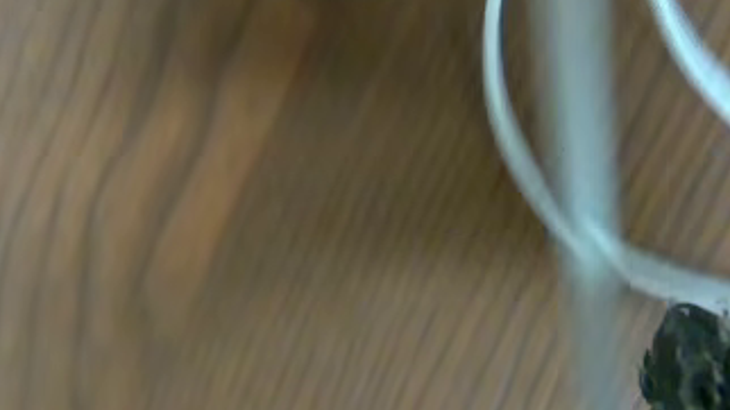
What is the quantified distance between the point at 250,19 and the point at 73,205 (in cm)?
8.0

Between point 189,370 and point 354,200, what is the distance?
0.068 metres

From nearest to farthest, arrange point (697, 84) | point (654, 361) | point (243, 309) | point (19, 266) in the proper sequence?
point (654, 361), point (697, 84), point (243, 309), point (19, 266)

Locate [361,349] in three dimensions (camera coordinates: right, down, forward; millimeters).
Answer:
(-2, 34, 181)

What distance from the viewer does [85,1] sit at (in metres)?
0.205

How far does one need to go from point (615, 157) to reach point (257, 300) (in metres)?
0.092

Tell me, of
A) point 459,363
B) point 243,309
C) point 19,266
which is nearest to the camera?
point 459,363

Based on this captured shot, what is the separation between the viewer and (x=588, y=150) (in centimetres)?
15.8

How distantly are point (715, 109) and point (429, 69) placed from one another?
0.185 ft

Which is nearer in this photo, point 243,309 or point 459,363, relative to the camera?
point 459,363

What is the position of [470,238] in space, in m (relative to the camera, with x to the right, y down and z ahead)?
(0.022, 0.007, 0.168)

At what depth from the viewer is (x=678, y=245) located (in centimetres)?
15.3

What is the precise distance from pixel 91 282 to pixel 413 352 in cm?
9.8

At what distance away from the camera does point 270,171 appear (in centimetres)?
18.6

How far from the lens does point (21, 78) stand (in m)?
0.217

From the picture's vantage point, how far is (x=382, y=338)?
0.178 m

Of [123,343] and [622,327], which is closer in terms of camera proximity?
[622,327]

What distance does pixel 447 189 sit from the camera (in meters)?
0.169

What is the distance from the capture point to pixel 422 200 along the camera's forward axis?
0.563ft

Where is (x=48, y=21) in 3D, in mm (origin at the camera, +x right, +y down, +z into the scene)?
(-97, -56, 211)

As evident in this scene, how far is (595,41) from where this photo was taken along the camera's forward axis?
0.508 feet
